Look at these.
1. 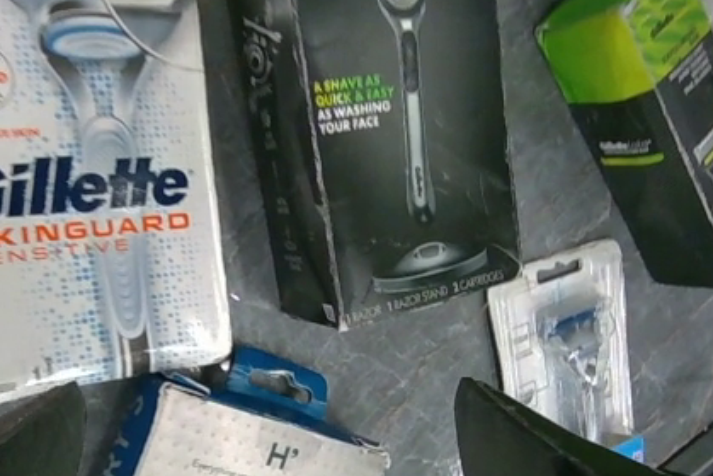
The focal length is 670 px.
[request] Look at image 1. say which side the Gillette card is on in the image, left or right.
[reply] left
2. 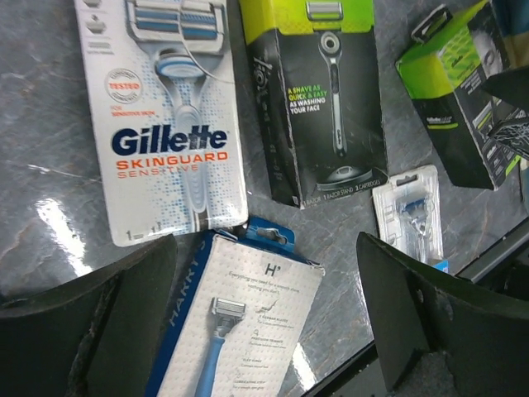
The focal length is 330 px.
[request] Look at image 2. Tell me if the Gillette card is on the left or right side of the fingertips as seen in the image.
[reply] left
